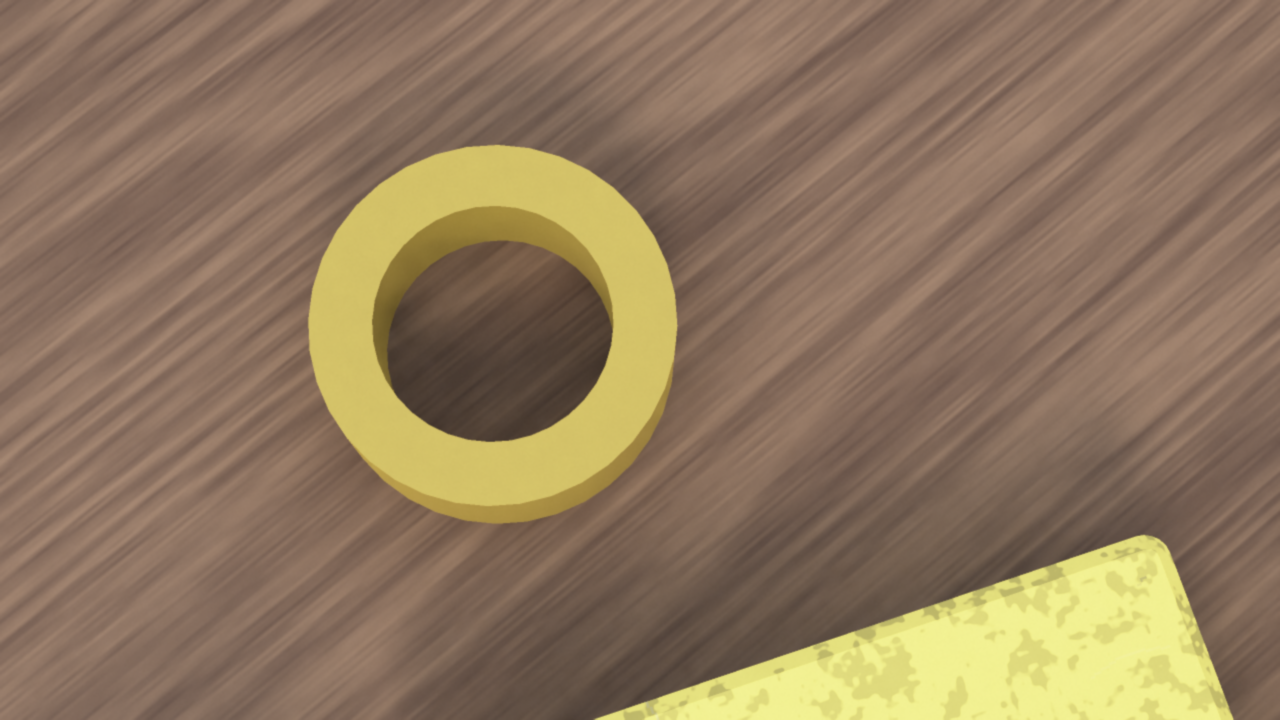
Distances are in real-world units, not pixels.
Query: Tell me the distance between pixel (1237, 637) and pixel (1129, 574).
Result: 35mm
Query: How far is pixel (1028, 451) from me, looking through this camera?
Result: 319mm
Query: Estimate how far from the lens pixel (446, 229) is.
Result: 312mm
Query: If I'm looking through this camera, how far away is pixel (1194, 364)?
Result: 321mm
Query: Give me the depth of pixel (690, 225).
Result: 325mm
